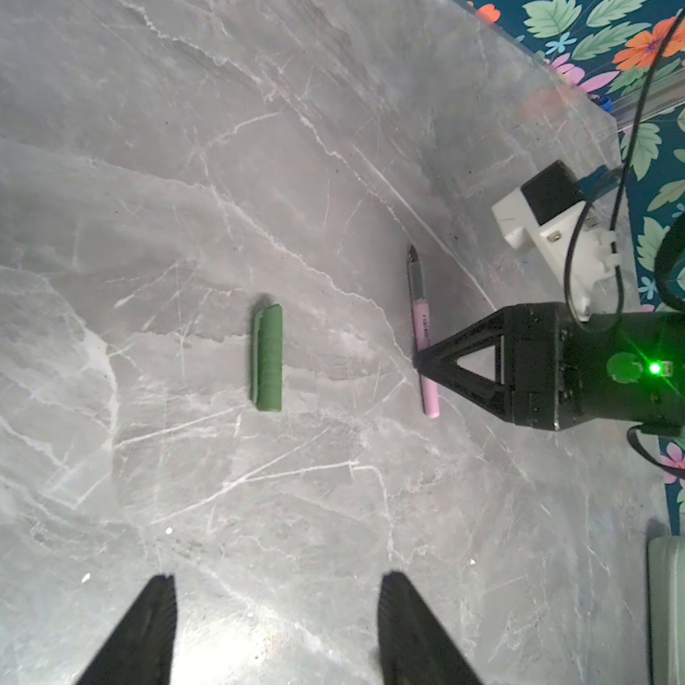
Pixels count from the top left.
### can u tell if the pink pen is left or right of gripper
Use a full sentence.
The pink pen lies to the gripper's right.

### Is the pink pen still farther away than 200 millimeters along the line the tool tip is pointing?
Yes.

